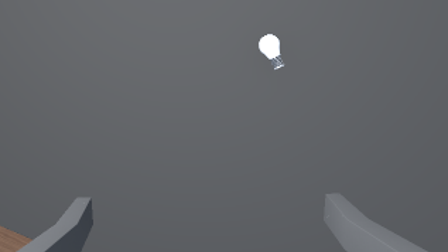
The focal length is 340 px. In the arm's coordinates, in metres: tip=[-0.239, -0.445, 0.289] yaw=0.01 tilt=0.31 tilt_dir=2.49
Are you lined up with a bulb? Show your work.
Bulb: at (272, 50)
Where the gripper would land: (244, 134)
Gap right in the picture: about 0.029 m
Gap up in the picture: about 0.088 m
Picture right, in the arm's axes = (cos(yaw), sin(yaw)) = (cos(0.01), sin(0.01)) = (1.000, 0.010)
Picture up, in the arm's axes = (-sin(yaw), cos(yaw)) = (-0.010, 1.000)
Move = gap right * picture right + gap up * picture up = 0.029 * (1.000, 0.010) + 0.088 * (-0.010, 1.000) = (0.028, 0.088) m
Goal = tip + move = (-0.239, -0.445) + (0.028, 0.088) = (-0.211, -0.357) m
Length of the move = sqrt(0.028^2 + 0.088^2) = 0.092 m
Lined up (within 0.02 m)? 0.092 >= 0.02, so no
